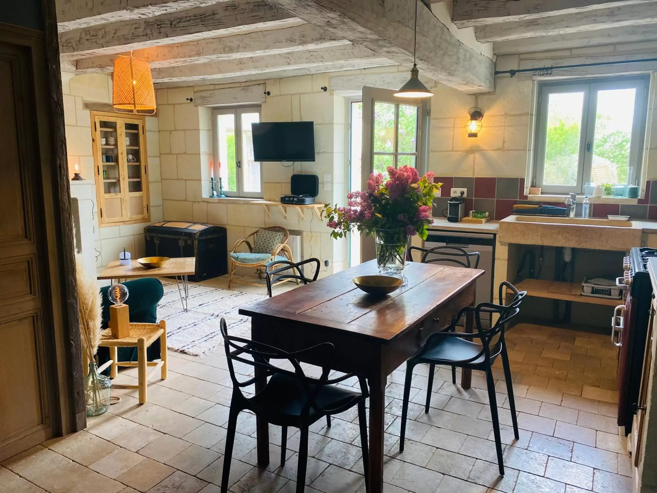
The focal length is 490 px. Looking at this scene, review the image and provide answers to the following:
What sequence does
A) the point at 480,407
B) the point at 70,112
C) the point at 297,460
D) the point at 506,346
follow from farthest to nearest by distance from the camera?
1. the point at 70,112
2. the point at 506,346
3. the point at 480,407
4. the point at 297,460

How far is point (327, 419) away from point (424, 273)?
1057mm

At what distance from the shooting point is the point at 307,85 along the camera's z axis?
5820mm

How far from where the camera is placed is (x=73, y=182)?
5191 mm

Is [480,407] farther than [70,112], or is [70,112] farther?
[70,112]

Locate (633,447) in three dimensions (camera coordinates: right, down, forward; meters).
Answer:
(1.46, 0.96, 2.36)

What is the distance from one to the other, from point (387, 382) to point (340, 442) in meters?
0.85

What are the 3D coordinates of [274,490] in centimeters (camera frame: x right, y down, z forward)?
(-24, 110, 223)

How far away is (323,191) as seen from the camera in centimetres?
594

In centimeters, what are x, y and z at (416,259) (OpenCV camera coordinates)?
(83, 12, 464)

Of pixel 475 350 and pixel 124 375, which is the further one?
pixel 124 375

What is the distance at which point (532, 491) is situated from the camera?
222 cm

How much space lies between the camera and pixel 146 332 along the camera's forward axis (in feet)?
10.6

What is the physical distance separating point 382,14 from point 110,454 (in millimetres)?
2665

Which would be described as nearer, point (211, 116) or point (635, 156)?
point (635, 156)

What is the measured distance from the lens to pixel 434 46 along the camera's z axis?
10.7 feet

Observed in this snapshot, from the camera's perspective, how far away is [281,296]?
2.53 metres

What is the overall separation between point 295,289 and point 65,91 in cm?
474

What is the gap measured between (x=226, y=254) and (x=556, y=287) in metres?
4.18

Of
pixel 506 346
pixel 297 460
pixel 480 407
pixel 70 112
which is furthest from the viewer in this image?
pixel 70 112

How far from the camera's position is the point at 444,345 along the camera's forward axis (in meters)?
2.69

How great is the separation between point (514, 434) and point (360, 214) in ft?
4.76

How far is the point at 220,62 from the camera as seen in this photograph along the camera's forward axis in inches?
215
